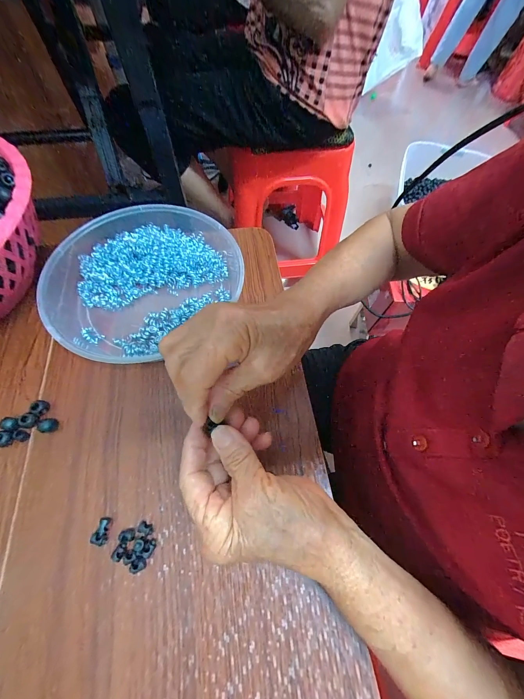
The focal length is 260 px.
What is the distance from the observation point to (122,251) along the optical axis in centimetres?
33.7

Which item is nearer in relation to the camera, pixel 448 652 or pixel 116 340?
pixel 448 652

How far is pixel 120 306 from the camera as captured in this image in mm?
333

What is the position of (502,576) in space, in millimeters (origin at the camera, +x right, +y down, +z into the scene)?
(148, 139, 161)

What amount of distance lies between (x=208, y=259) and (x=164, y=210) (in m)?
0.091

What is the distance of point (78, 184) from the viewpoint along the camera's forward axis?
1.550ft

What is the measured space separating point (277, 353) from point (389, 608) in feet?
0.552

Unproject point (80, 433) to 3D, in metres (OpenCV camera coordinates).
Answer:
(-0.189, 0.087, 0.273)

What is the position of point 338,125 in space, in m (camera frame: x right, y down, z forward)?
(0.171, -0.499, 0.583)

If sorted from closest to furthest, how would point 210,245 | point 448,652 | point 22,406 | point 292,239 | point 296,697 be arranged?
point 448,652 → point 296,697 → point 22,406 → point 210,245 → point 292,239

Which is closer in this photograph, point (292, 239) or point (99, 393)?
point (99, 393)

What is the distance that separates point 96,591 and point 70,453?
0.395 ft

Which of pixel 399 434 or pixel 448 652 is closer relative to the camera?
pixel 448 652

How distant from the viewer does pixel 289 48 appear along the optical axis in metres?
0.459

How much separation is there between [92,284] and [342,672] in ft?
1.469

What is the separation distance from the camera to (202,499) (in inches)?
6.55

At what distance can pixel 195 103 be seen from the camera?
533 mm

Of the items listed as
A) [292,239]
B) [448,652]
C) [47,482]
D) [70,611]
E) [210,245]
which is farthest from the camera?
[292,239]

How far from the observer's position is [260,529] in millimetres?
153

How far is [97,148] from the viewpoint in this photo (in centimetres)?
42.7

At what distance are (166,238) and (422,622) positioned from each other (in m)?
0.433

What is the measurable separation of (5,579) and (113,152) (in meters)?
0.563

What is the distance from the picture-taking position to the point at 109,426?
276mm
